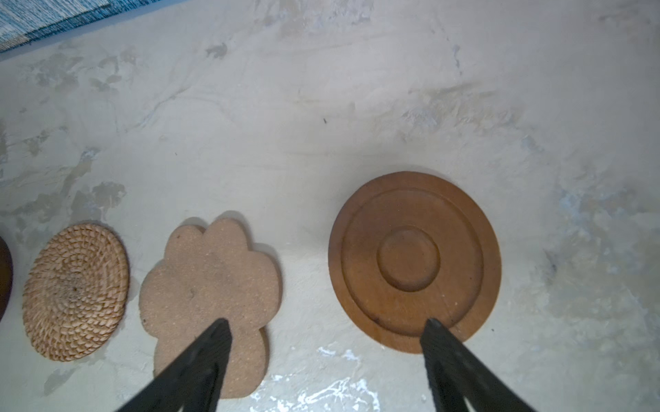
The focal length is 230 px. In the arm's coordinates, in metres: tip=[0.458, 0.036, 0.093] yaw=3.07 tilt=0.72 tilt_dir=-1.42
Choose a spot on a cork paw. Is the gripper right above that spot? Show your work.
Cork paw: pixel (210, 285)
Where the gripper would land: (341, 305)
Offset right in the picture ≈ -0.101 m
Offset up in the picture ≈ 0.011 m
Picture right, in the arm's axes = (cos(yaw), sin(yaw)) = (cos(3.07), sin(3.07)) = (-0.997, 0.072)
Picture up, in the arm's axes = (-sin(yaw), cos(yaw)) = (-0.072, -0.997)
Move = offset right * picture right + offset up * picture up = -0.101 * (-0.997, 0.072) + 0.011 * (-0.072, -0.997) = (0.100, -0.018) m
New position = tip + move = (0.458, 0.036) + (0.100, -0.018) = (0.558, 0.018) m
Length of the move = sqrt(0.100^2 + (-0.018)^2) = 0.102 m
Lined up (within 0.02 m)? 0.102 >= 0.02, so no
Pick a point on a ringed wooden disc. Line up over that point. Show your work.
Ringed wooden disc: pixel (414, 260)
Where the gripper would land: (341, 305)
Offset right in the picture ≈ 0.050 m
Offset up in the picture ≈ 0.028 m
Picture right, in the arm's axes = (cos(yaw), sin(yaw)) = (cos(3.07), sin(3.07)) = (-0.997, 0.072)
Picture up, in the arm's axes = (-sin(yaw), cos(yaw)) = (-0.072, -0.997)
Move = offset right * picture right + offset up * picture up = 0.050 * (-0.997, 0.072) + 0.028 * (-0.072, -0.997) = (-0.052, -0.024) m
New position = tip + move = (0.458, 0.036) + (-0.052, -0.024) = (0.406, 0.012) m
Length of the move = sqrt((-0.052)^2 + (-0.024)^2) = 0.057 m
Lined up before moving (within 0.02 m)? 0.057 >= 0.02, so no
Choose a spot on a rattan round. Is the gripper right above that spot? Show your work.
Rattan round: pixel (75, 290)
Where the gripper would land: (341, 305)
Offset right in the picture ≈ -0.234 m
Offset up in the picture ≈ 0.005 m
Picture right, in the arm's axes = (cos(yaw), sin(yaw)) = (cos(3.07), sin(3.07)) = (-0.997, 0.072)
Picture up, in the arm's axes = (-sin(yaw), cos(yaw)) = (-0.072, -0.997)
Move = offset right * picture right + offset up * picture up = -0.234 * (-0.997, 0.072) + 0.005 * (-0.072, -0.997) = (0.233, -0.022) m
New position = tip + move = (0.458, 0.036) + (0.233, -0.022) = (0.691, 0.014) m
Length of the move = sqrt(0.233^2 + (-0.022)^2) = 0.234 m
Lined up (within 0.02 m)? 0.234 >= 0.02, so no
